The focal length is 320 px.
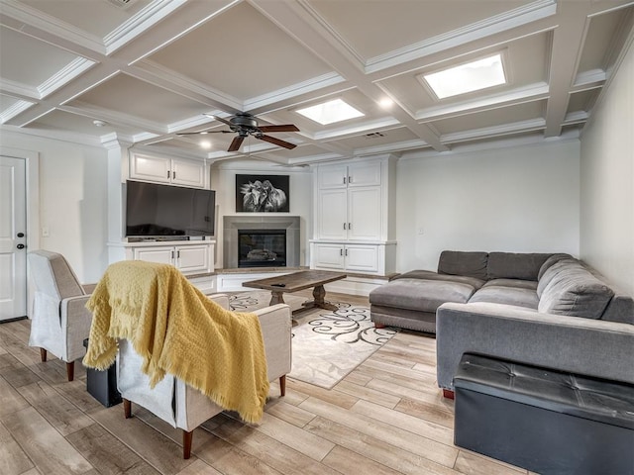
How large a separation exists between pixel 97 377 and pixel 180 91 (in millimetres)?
2372

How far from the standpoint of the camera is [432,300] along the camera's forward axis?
335cm

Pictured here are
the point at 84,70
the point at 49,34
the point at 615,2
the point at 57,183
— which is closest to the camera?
the point at 615,2

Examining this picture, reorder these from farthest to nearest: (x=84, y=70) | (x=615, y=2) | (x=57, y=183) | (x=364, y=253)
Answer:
(x=364, y=253) > (x=57, y=183) > (x=84, y=70) > (x=615, y=2)

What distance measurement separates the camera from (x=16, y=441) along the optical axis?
5.79 ft

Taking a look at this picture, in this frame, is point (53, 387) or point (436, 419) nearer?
point (436, 419)

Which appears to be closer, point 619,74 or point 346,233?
point 619,74

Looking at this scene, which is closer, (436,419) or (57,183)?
(436,419)

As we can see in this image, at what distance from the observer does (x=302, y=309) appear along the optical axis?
447cm

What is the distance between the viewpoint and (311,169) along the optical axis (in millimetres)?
6445

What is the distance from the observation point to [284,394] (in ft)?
7.43

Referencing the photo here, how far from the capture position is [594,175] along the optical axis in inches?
127

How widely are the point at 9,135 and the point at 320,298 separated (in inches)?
172

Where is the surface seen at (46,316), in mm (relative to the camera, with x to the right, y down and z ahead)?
(-2193, 637, 2602)

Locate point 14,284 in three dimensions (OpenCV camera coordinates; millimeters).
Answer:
(-3749, 583, 3982)

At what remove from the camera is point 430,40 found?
2.25 meters

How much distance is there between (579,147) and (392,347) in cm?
372

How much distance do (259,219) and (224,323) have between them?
476cm

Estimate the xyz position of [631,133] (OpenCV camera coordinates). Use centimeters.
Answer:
(196, -65, 200)

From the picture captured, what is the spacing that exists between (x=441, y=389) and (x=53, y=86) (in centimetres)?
409

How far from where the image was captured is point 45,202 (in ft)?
13.6

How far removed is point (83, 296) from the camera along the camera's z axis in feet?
8.21

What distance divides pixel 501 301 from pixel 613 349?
5.05 ft
